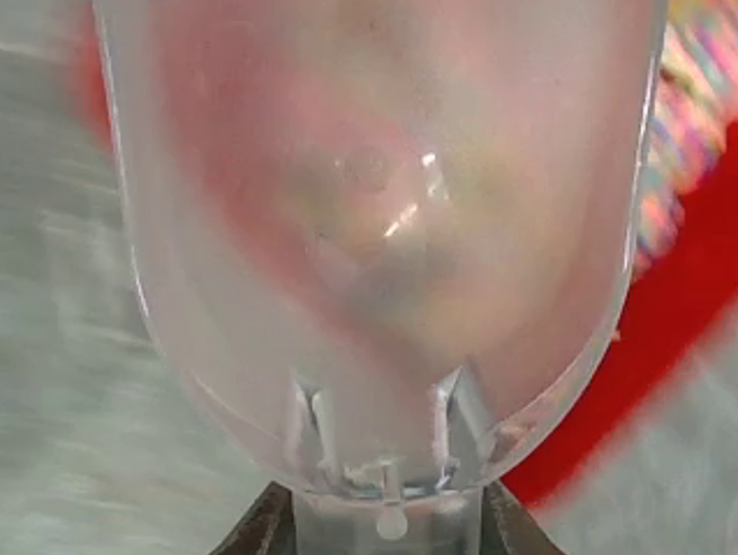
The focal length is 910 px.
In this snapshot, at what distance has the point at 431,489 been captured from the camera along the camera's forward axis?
0.119 m

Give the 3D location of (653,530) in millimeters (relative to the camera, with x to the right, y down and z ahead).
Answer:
(129, 115, 396)

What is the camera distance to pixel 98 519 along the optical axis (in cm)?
27.5

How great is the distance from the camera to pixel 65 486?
26.7 cm

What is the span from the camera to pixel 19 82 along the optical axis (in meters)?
0.230

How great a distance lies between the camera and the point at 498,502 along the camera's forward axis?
4.95 inches

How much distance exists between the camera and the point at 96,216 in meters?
0.248

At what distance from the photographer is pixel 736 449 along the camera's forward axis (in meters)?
0.403

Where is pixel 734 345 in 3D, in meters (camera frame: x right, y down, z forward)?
(0.156, 0.029, 0.378)

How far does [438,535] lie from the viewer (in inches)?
4.72

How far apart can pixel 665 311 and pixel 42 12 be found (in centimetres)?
20.7

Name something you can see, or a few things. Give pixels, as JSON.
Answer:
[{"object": "clear plastic scoop", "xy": [387, 123]}]
